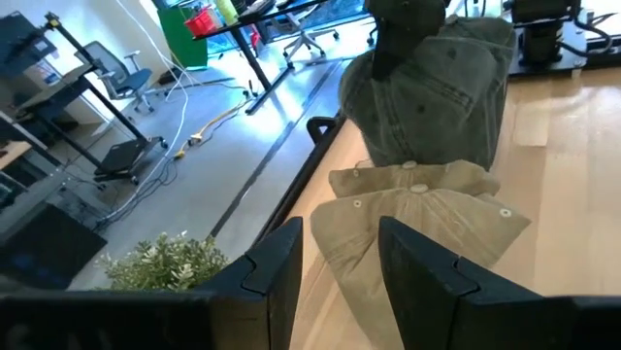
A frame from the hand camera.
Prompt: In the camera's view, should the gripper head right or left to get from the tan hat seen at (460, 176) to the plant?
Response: Left.

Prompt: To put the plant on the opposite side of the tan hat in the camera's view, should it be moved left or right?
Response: Right.

